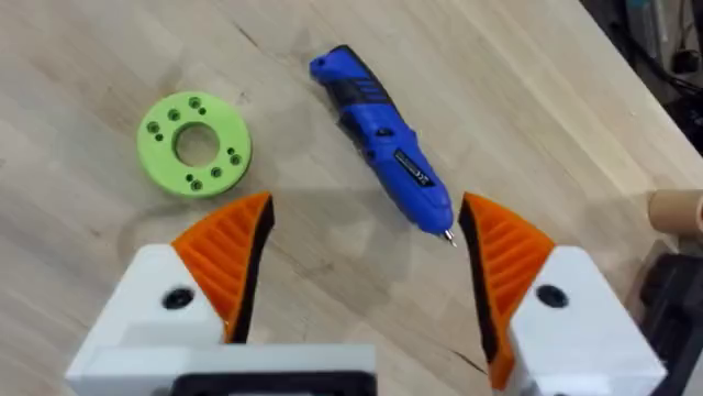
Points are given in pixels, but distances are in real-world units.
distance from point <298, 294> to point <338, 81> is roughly 22.7 centimeters
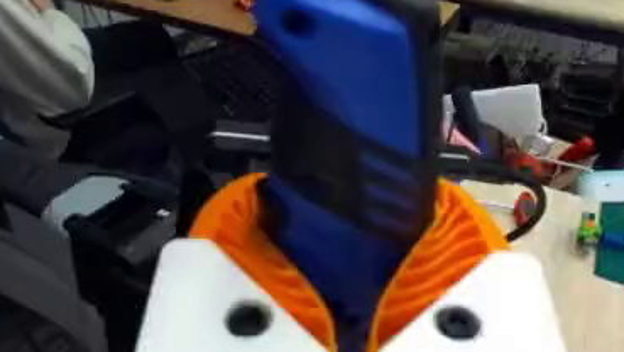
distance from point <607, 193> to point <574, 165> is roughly 13.1 centimeters
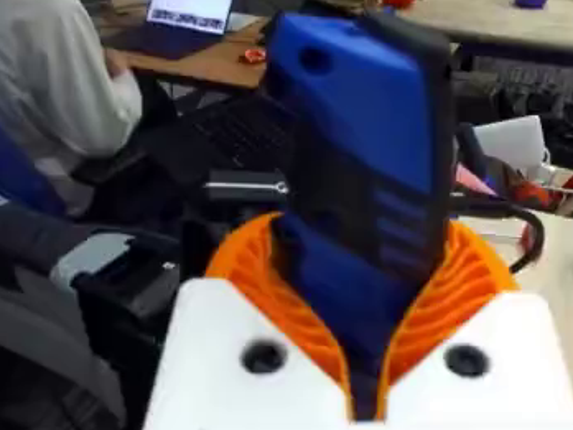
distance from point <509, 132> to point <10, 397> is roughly 139.3 centimeters
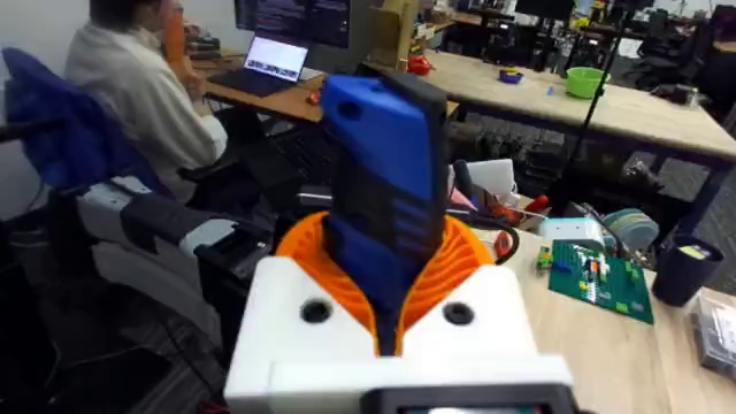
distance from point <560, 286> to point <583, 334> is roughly 10.1 centimeters
